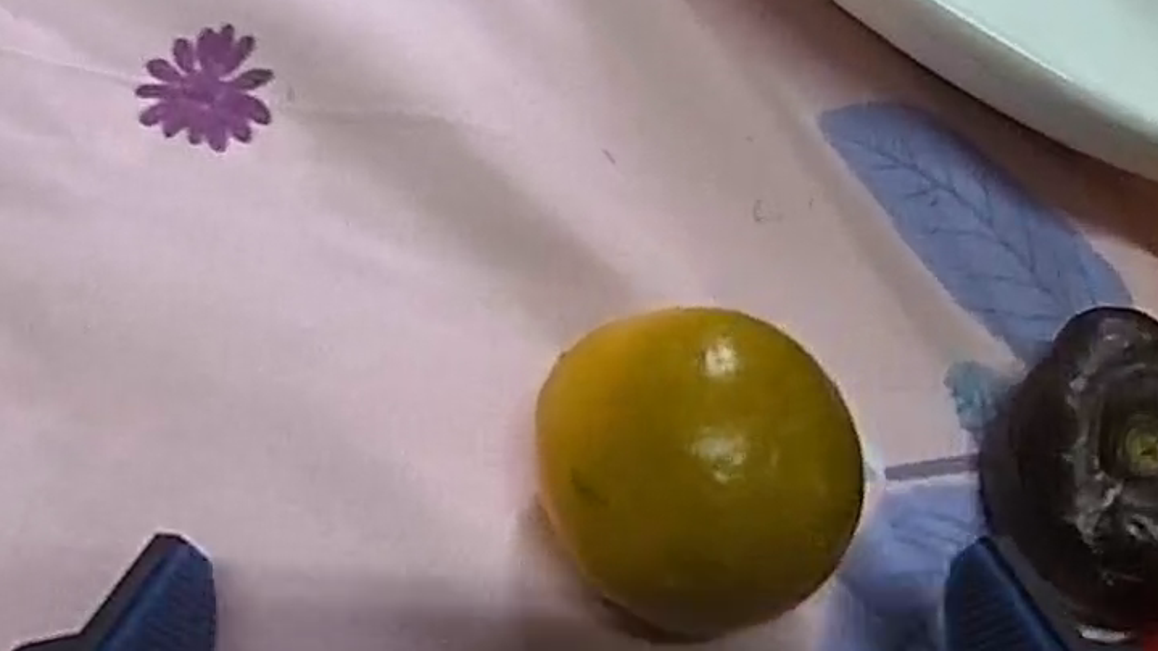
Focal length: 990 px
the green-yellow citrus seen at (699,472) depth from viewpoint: 10.4 centimetres
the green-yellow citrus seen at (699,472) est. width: 3.8 centimetres
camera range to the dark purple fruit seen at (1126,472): 12.2 centimetres
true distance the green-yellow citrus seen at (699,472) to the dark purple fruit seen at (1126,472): 6.7 centimetres
